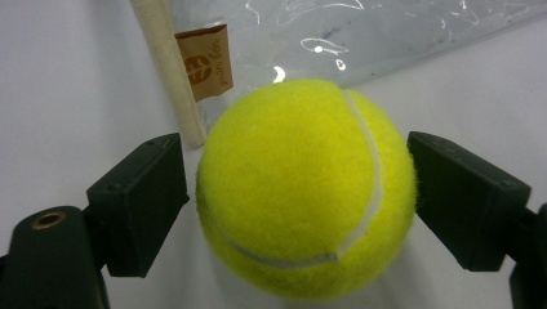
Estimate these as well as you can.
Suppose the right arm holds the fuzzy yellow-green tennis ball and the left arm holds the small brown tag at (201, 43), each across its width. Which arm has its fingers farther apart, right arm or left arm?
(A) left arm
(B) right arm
B
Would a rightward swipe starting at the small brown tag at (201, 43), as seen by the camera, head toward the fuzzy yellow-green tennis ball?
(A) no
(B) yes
B
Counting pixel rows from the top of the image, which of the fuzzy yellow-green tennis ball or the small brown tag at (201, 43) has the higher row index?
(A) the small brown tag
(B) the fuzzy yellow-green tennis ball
B
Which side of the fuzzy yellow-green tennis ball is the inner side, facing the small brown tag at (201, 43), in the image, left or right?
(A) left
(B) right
A
